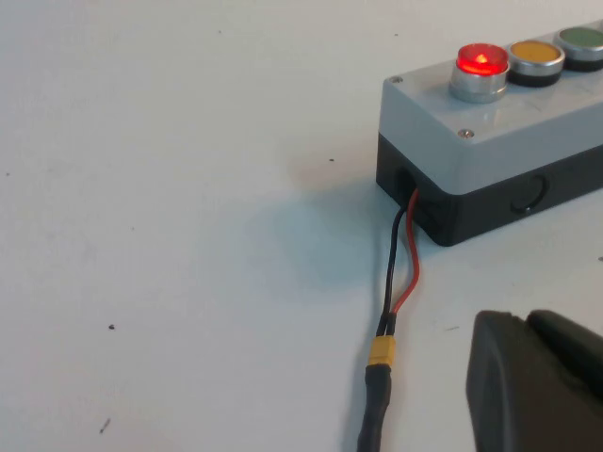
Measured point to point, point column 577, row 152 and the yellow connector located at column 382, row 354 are 6 in apart.
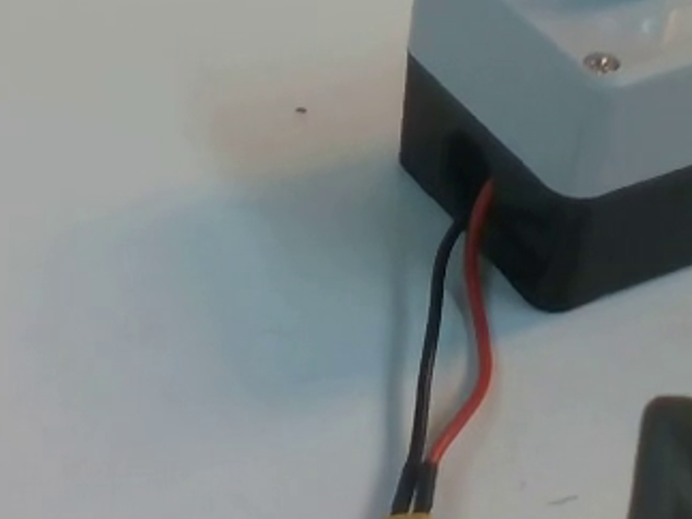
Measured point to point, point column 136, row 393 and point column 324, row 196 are 3 in apart.
